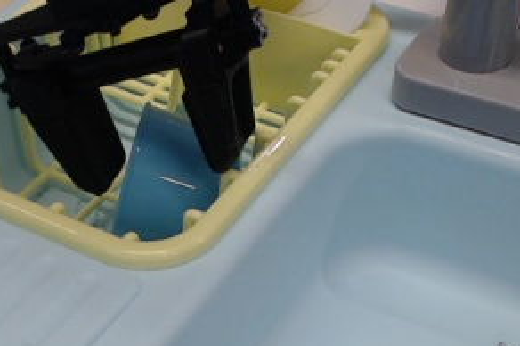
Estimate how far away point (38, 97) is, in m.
0.384
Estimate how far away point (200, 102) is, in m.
0.361
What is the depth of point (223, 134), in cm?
36.6
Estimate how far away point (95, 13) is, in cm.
35.7
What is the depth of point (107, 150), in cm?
41.5
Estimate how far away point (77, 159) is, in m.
0.397
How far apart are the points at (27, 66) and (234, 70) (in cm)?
7.5
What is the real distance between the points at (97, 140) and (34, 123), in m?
0.028
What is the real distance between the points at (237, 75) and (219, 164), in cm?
3.2
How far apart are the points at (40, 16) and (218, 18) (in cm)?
6.5
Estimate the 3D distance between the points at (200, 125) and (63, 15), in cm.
5.9
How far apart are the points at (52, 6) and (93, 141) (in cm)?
5.9
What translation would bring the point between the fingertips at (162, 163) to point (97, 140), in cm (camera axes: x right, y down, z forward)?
-2.5, -1.0, 1.0
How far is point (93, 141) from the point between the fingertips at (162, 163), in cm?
2.9
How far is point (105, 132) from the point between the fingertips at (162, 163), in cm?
3.0
